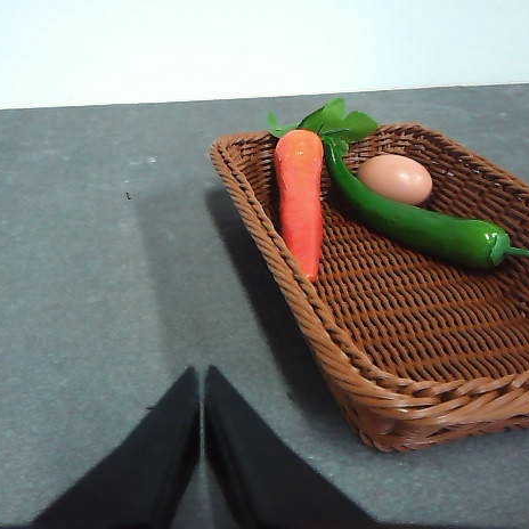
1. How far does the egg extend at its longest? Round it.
6 cm
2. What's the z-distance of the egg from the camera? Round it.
40 cm
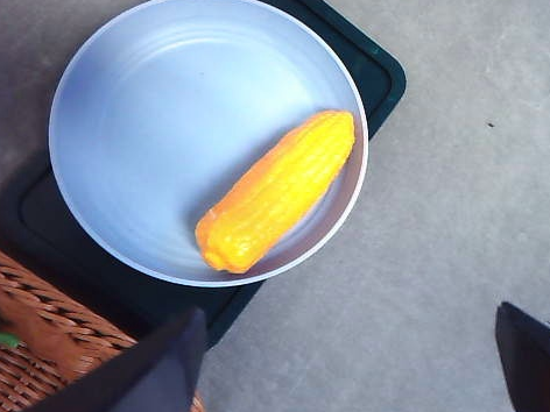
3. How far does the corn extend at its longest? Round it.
14 cm
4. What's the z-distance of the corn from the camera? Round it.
34 cm
